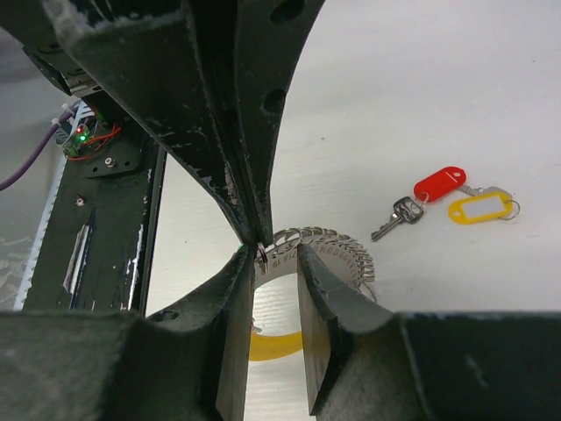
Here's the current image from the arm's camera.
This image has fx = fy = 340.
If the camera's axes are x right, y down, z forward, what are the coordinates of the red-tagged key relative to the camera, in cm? (14.7, -2.8, 29.7)
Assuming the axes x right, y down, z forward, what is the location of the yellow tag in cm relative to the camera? (17.5, -0.5, 27.8)
